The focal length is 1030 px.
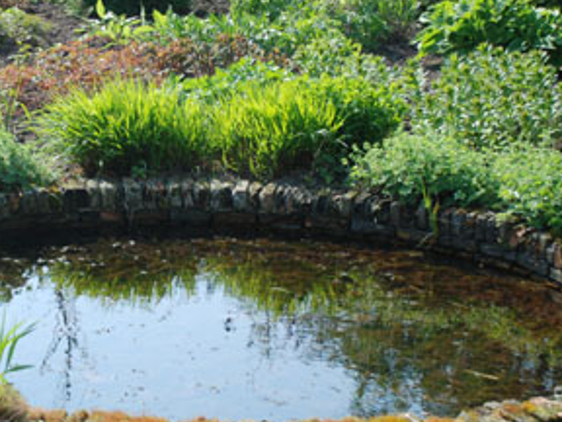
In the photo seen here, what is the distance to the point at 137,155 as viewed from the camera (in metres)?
6.55

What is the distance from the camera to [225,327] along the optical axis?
5.15m

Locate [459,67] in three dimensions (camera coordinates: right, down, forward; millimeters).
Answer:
(1179, -958, 6988)

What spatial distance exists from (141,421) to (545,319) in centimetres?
246

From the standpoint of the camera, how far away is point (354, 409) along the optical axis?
4336mm

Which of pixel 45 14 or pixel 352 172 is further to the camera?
pixel 45 14

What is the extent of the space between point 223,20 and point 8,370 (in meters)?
5.40

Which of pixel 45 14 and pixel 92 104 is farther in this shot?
pixel 45 14

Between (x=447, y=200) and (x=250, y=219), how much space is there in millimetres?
1185

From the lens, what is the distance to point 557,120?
6582 mm

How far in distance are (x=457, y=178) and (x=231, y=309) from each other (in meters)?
1.63

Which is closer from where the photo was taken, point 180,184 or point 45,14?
point 180,184

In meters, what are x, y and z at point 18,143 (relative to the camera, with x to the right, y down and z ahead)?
(-1.73, -0.44, 6.62)

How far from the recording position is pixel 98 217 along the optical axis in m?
6.34

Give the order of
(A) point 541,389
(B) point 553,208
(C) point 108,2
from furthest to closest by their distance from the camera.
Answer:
(C) point 108,2
(B) point 553,208
(A) point 541,389

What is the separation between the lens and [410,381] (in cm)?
459

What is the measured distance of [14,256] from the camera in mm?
5946

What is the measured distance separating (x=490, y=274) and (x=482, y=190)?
0.49 meters

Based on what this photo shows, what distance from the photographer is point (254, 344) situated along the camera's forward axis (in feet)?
16.2

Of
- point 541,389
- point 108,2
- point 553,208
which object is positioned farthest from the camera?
point 108,2

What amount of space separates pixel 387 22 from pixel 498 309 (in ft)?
14.2

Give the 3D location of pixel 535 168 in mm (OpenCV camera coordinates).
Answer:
(1394, -235, 5864)

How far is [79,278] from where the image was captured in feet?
18.8
